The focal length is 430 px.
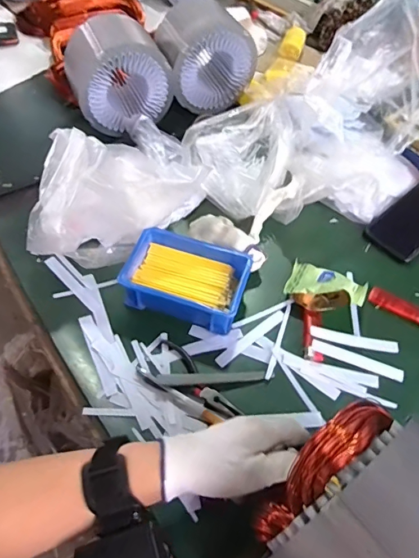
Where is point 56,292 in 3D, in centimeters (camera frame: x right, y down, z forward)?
(-19.9, 1.8, 55.6)

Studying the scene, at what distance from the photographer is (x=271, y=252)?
61.9 centimetres

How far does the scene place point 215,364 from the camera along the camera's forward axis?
0.514 m

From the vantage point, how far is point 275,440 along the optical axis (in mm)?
370

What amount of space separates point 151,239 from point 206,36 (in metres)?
0.377

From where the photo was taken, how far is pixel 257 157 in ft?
2.346

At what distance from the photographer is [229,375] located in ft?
1.658

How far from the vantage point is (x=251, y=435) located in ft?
1.208

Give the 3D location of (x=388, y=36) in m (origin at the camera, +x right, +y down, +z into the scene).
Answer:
(0.244, -0.333, 0.599)

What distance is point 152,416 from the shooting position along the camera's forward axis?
0.469m

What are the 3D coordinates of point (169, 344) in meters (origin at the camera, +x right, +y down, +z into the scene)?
(-0.049, 0.080, 0.523)

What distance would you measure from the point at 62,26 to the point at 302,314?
2.552 feet

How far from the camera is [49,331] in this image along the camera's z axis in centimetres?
52.0

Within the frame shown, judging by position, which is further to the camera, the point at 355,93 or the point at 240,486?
the point at 355,93

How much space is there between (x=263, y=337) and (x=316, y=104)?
304mm

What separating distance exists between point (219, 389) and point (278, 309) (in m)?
0.135

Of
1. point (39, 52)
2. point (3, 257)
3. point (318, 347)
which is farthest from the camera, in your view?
point (39, 52)

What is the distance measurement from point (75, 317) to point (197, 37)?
0.492 metres

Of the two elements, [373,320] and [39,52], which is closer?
[373,320]

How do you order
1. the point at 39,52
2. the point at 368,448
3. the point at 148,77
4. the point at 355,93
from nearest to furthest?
1. the point at 368,448
2. the point at 148,77
3. the point at 355,93
4. the point at 39,52

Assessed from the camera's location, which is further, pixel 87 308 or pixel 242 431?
pixel 87 308

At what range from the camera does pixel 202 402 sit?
481mm

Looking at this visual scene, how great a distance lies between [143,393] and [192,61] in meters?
0.551
